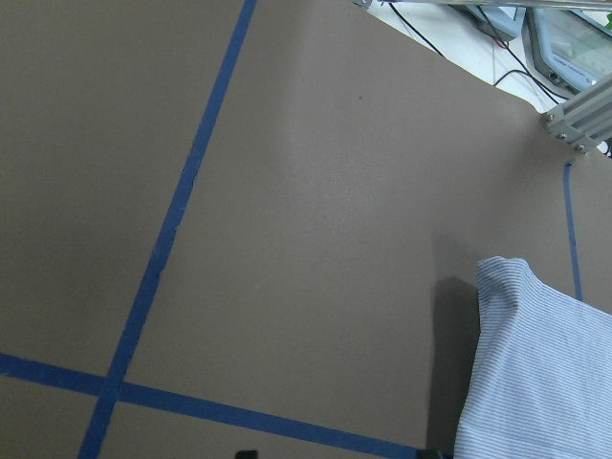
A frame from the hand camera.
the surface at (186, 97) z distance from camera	12.8 in.
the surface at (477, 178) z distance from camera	17.4 in.
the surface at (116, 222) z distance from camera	10.7 in.
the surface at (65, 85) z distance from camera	11.4 in.
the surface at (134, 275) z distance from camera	10.4 in.
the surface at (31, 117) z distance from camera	10.7 in.
